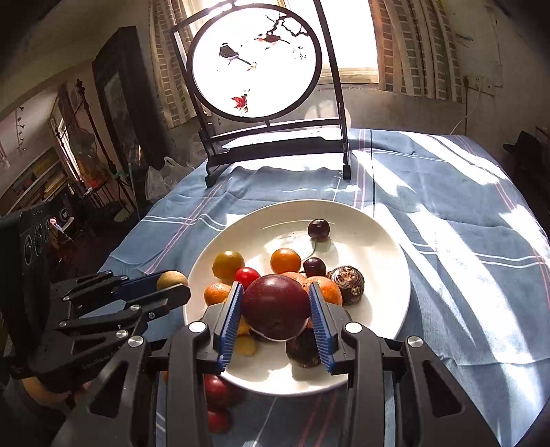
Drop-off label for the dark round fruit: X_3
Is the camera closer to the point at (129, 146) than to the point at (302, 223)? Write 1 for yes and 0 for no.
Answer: 0
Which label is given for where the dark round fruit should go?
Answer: The dark round fruit should go to X_3.
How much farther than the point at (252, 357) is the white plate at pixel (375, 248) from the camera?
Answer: 53 millimetres
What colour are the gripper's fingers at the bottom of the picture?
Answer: Black
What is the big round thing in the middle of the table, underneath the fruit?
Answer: A plate
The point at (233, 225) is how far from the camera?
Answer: 311 millimetres
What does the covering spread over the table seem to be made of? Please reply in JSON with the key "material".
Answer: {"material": "fabric"}
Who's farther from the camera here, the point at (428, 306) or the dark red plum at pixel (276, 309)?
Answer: the point at (428, 306)
